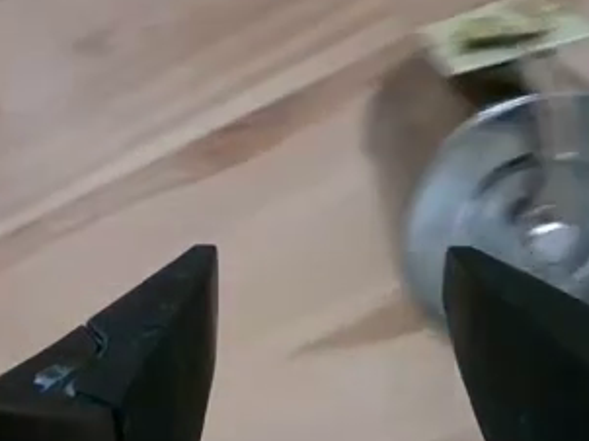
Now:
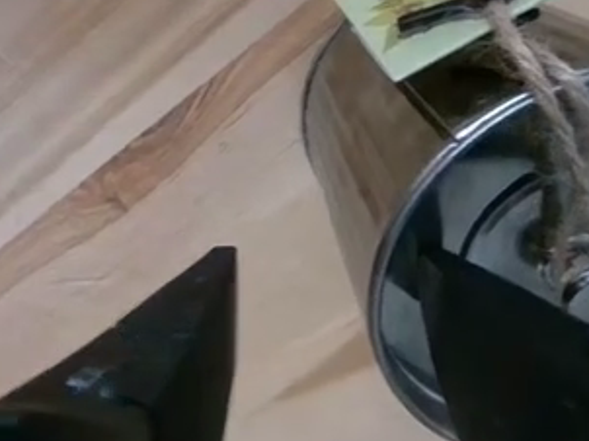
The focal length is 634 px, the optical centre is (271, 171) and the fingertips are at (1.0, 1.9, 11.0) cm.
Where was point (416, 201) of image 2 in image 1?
[445, 153]
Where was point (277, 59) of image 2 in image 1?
[367, 79]
